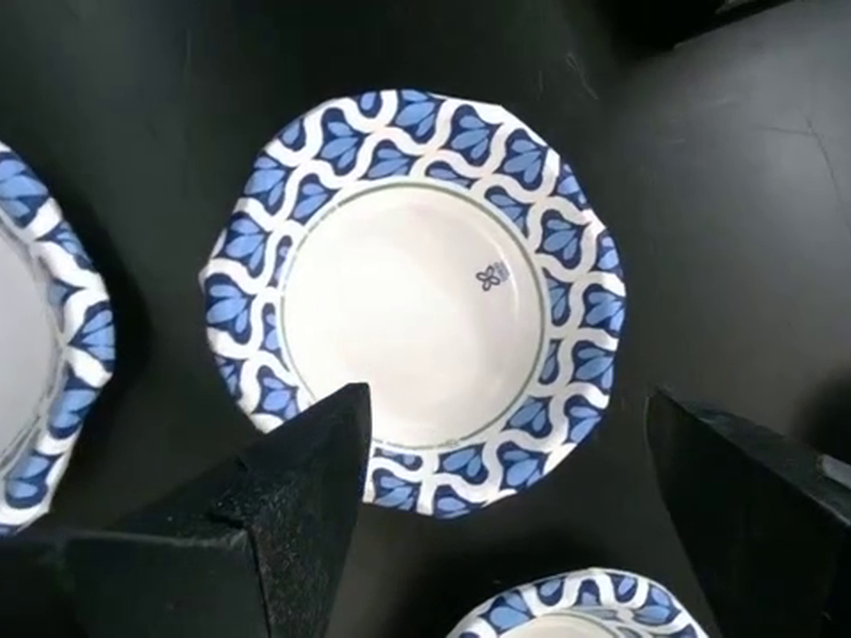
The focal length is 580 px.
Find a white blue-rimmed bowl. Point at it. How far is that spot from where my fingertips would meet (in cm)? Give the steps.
Where the fingertips would meet: at (526, 414), depth ~ 10.9 cm
White blue-rimmed bowl: at (410, 275), depth ~ 29.0 cm
Ahead = object depth - fingertip depth = 29.0 - 10.9 = 18.1 cm
Right of the fingertips ~ -4.0 cm
Down from the fingertips ~ -3.9 cm
Total distance = sqrt(ahead**2 + right**2 + down**2) = sqrt(18.1**2 + (-4.0)**2 + (-3.9)**2) = 18.9 cm
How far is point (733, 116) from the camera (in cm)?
35.5
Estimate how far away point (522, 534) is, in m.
0.30
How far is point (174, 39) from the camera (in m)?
0.27
